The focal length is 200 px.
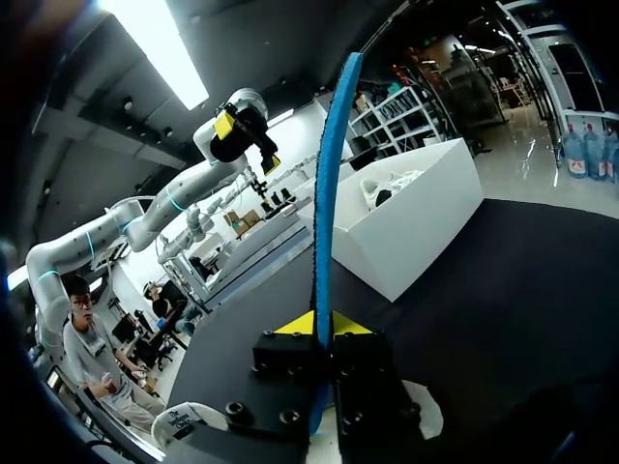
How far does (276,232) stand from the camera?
4.693 feet

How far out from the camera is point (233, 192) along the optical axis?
6.890 feet

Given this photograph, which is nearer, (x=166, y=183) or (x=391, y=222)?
(x=391, y=222)

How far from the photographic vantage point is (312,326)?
0.09m

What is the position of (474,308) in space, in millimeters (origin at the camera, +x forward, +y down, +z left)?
(187, 87, -183)

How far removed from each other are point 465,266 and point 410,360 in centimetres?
16.0

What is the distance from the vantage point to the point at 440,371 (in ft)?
0.50

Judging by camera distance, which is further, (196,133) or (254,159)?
(254,159)

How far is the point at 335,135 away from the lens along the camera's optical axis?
0.07 m

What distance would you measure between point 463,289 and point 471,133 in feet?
11.70

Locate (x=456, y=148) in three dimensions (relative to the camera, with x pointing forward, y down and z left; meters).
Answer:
(0.276, -0.157, -0.230)

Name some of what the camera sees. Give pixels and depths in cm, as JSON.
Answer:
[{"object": "white shoebox", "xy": [416, 217], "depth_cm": 26.8}, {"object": "dark insole", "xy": [329, 174], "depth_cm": 7.4}]

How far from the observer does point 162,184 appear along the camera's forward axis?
3.58 m

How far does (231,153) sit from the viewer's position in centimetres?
33.0

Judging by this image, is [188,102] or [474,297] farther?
[188,102]

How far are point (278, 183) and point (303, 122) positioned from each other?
1.77 m

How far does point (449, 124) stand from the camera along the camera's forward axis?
2257 mm

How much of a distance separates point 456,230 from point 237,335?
57.3cm
